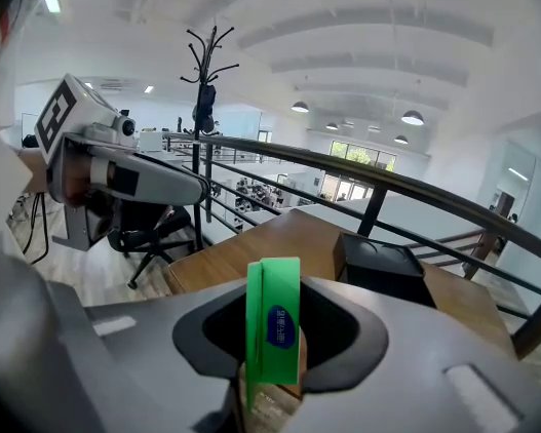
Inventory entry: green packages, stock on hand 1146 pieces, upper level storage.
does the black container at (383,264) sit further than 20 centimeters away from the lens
yes
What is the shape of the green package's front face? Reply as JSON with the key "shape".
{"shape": "rectangle"}
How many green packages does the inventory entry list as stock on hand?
1146 pieces
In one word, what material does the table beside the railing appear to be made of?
Wood
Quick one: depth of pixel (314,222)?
66.1 centimeters or so.
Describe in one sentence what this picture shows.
A wrist camera view shows a green package at a gripper, with a wooden table holding a black box, a dark railing, a coat stand and a bright white indoor space behind.
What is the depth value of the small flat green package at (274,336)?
Approximately 8.5 centimeters.
